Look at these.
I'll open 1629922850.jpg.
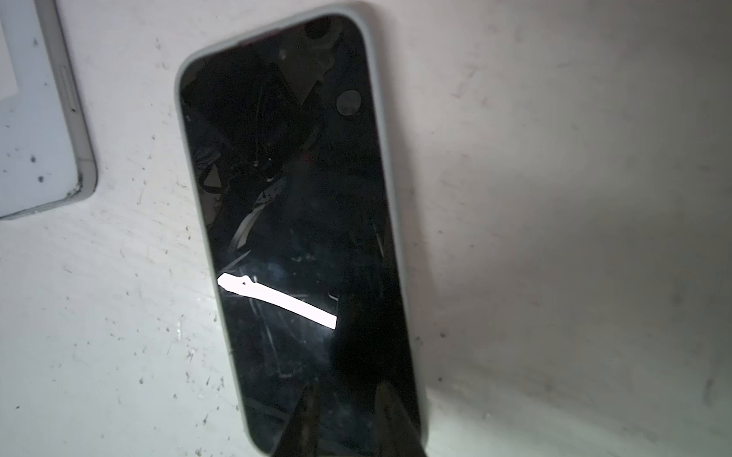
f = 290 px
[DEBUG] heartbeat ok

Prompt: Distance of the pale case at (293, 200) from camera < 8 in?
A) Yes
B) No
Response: A

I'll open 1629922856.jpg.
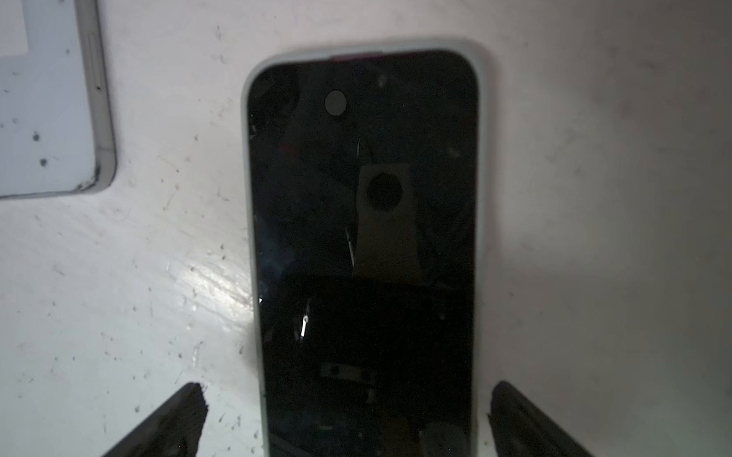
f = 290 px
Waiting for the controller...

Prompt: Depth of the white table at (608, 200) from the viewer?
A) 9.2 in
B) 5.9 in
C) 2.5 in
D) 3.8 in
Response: D

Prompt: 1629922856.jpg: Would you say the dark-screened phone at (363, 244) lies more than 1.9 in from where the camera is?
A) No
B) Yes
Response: B

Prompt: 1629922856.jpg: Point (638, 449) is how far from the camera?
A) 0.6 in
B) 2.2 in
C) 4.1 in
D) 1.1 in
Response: C

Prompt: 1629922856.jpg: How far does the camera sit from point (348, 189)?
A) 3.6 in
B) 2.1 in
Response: A

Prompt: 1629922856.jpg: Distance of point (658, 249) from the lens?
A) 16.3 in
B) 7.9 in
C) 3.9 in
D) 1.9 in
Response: C

